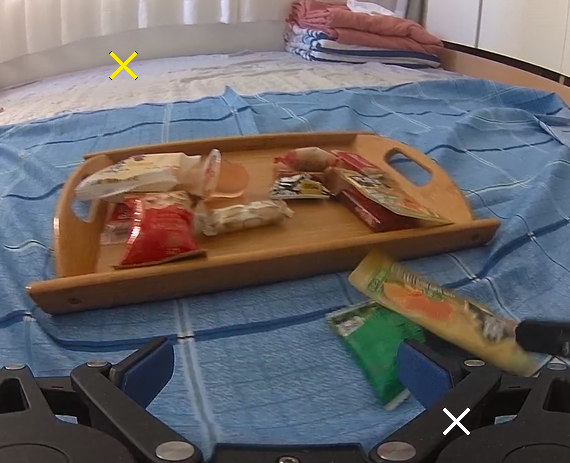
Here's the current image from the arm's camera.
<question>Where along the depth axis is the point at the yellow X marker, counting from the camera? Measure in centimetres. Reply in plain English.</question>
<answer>In camera coordinates, the point at the yellow X marker has a depth of 132.1 cm.</answer>
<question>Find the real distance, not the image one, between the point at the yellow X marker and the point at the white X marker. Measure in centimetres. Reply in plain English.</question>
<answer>The distance of the point at the yellow X marker from the point at the white X marker is about 159.7 cm.</answer>
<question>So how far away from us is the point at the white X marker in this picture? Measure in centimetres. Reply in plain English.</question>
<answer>From where the picture was taken, the point at the white X marker is about 6.5 cm away.</answer>
